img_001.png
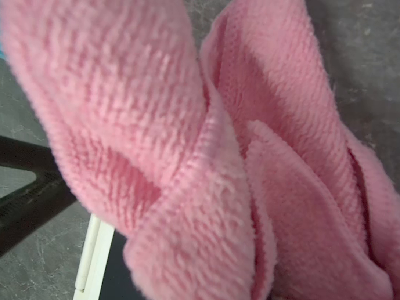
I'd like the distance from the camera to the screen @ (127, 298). In this image, the depth of the screen @ (127, 298) is roughly 159 millimetres.
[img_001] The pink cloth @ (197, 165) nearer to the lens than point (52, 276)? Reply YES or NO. YES
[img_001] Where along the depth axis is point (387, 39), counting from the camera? Point (387, 39) appears at a camera distance of 79 millimetres.
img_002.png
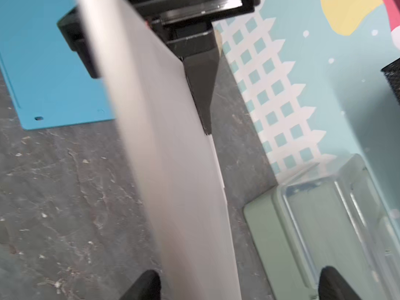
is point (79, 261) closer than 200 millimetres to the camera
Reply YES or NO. NO
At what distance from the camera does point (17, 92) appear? The camera is separated from point (17, 92) by 347 millimetres.
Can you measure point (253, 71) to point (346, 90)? The direct distance between point (253, 71) and point (346, 90) works out to 256 millimetres.
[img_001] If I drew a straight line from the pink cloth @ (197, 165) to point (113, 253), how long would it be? The actual distance between the pink cloth @ (197, 165) and point (113, 253) is close to 127 millimetres.
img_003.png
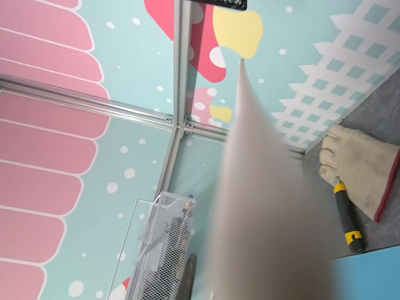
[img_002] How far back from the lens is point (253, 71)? The distance from the camera to point (253, 71) is 686 millimetres.
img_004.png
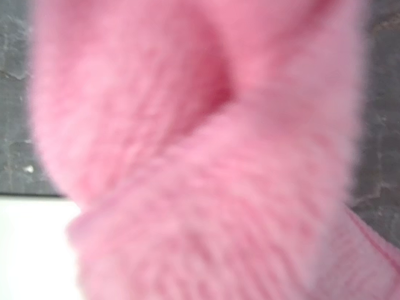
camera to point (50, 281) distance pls From where the picture was taken, point (50, 281) is about 144 millimetres away.
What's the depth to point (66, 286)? The z-distance from the camera to point (66, 286) is 141 millimetres.
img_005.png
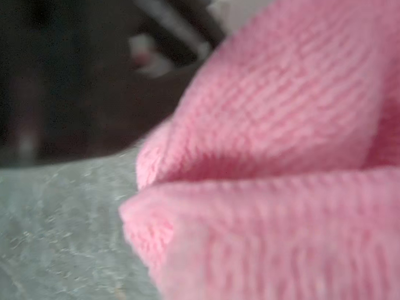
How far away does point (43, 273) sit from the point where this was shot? Relative to the camera, point (43, 273) sits at a depth of 187 millimetres.
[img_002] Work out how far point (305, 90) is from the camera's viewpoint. Seen from the camera, point (305, 90) lies at a depth of 589 millimetres.
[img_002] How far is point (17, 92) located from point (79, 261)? Straight-line distance, point (17, 92) to point (79, 261): 208 millimetres.
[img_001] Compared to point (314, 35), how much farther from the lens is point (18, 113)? From the viewpoint, point (18, 113) is farther than point (314, 35) by approximately 126 millimetres.
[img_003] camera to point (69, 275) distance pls Point (69, 275) sits 640 millimetres from the camera.
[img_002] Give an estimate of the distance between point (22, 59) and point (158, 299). Straight-line distance, point (22, 59) to point (158, 299): 380 millimetres.
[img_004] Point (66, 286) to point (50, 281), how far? The actual distance between point (66, 286) and point (50, 281) is close to 10 millimetres.
